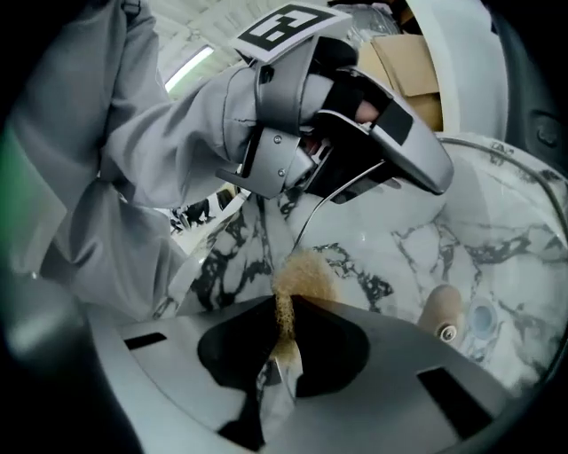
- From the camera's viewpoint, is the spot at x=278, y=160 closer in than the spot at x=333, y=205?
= Yes
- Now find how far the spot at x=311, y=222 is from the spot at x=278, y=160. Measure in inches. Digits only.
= 5.9
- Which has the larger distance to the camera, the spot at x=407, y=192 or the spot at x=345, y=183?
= spot at x=407, y=192
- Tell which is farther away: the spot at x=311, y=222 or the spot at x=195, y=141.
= spot at x=311, y=222
